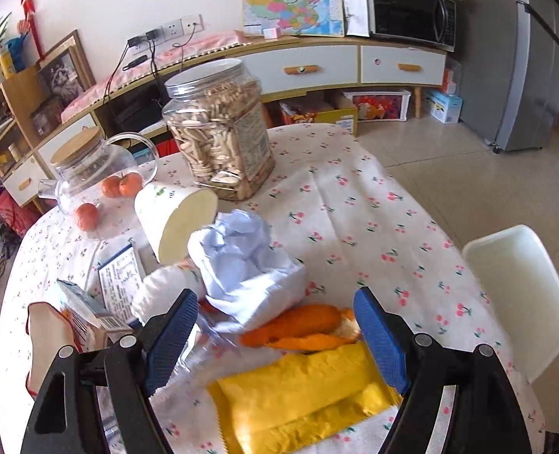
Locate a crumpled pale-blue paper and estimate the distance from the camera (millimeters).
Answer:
(242, 260), 170 millimeters

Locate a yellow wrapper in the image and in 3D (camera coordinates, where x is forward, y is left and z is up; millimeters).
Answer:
[300,397], at (132, -14, -115)

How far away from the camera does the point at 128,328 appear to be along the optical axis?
167 mm

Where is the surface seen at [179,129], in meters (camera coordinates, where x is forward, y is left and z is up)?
(0.224, 0.105, 0.103)

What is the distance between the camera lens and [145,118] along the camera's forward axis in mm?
770

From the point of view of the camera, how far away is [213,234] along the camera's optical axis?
0.160 meters

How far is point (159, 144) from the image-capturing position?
33.79 inches

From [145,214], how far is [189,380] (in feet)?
0.546

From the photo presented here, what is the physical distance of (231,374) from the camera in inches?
6.30

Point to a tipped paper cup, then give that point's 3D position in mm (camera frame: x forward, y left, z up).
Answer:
(175, 215), at (204, 94, 11)

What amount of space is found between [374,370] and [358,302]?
0.265 ft

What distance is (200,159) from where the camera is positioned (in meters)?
0.250

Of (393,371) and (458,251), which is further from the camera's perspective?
(458,251)

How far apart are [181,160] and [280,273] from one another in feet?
0.970

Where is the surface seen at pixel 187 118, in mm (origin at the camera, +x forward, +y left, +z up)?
(209, 91, 108)

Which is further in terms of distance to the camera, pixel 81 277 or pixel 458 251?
pixel 81 277

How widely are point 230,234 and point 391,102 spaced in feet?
3.624

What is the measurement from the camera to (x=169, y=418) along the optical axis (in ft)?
0.442

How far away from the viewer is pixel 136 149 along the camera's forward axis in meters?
0.833
